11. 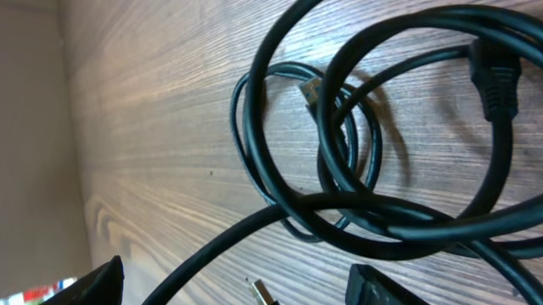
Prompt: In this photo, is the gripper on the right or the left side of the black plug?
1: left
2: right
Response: 1

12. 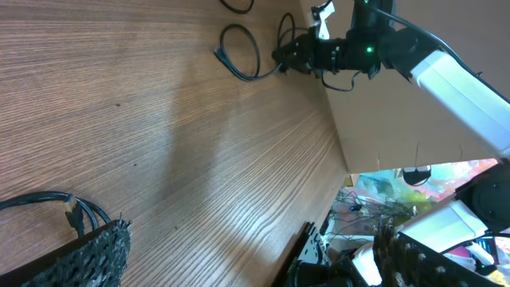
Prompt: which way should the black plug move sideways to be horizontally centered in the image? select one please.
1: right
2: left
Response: 1

